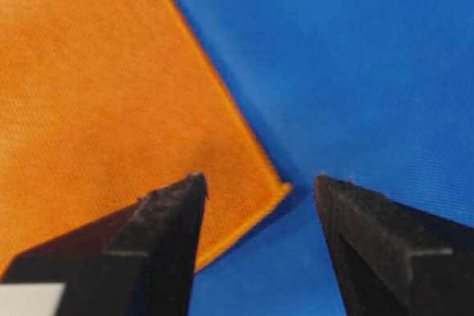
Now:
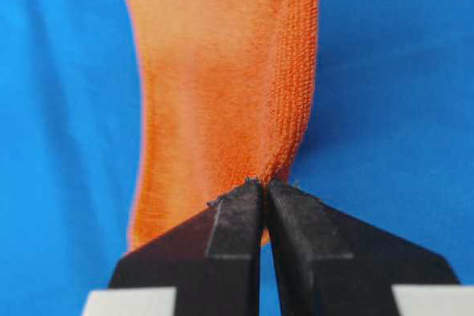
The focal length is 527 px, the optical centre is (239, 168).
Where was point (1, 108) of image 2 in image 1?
out of view
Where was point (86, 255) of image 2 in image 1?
out of view
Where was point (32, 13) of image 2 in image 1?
out of view
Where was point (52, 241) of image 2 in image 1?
out of view
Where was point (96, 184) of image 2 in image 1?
out of view
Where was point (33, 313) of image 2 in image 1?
out of view
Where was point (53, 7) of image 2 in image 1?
out of view
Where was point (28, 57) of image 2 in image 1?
out of view
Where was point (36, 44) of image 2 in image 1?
out of view
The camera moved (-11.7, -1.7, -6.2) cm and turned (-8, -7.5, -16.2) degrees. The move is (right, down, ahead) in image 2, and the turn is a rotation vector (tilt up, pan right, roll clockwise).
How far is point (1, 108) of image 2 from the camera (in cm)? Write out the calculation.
Match in image 1: out of view, so can't triangulate
Depth: about 33.2 cm
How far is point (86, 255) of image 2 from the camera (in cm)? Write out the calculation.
Match in image 1: out of view, so can't triangulate
Depth: about 30.5 cm
